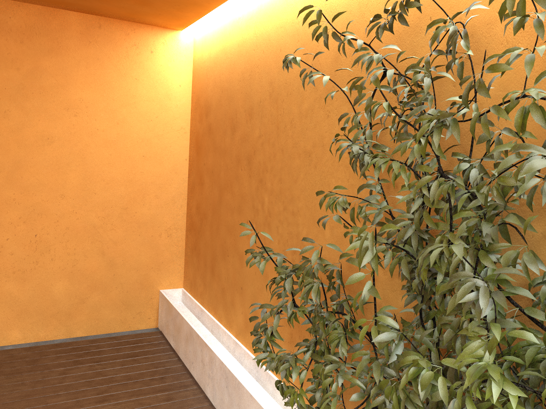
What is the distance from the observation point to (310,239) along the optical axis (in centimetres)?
191

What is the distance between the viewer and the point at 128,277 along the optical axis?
4690mm

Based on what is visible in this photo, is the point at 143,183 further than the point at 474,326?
Yes

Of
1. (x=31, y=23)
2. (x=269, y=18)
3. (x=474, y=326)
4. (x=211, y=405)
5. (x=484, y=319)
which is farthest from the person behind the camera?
(x=31, y=23)

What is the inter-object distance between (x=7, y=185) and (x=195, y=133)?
1.72 m

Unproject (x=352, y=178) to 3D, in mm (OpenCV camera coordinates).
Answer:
(408, -135, 2419)

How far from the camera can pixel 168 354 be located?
4.26 meters

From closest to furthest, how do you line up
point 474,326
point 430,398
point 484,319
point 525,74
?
point 474,326 < point 430,398 < point 484,319 < point 525,74

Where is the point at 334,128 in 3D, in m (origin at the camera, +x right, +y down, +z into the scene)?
(0.33, -0.41, 2.56)

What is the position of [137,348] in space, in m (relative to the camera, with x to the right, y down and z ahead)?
(-1.24, 1.32, 4.34)

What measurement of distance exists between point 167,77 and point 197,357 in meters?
2.64

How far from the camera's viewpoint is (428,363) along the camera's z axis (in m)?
1.26

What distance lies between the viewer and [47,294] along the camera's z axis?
4365 mm

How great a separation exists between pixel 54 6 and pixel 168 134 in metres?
1.46

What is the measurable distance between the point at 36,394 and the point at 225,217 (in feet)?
6.28

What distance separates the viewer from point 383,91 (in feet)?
7.27

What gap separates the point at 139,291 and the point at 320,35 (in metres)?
3.47

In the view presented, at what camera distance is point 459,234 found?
1.34 meters

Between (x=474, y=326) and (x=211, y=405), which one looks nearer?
(x=474, y=326)

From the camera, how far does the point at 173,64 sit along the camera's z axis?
15.2 feet

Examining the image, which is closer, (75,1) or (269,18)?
(269,18)

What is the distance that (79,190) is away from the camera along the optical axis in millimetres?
4375

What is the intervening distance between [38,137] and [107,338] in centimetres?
196
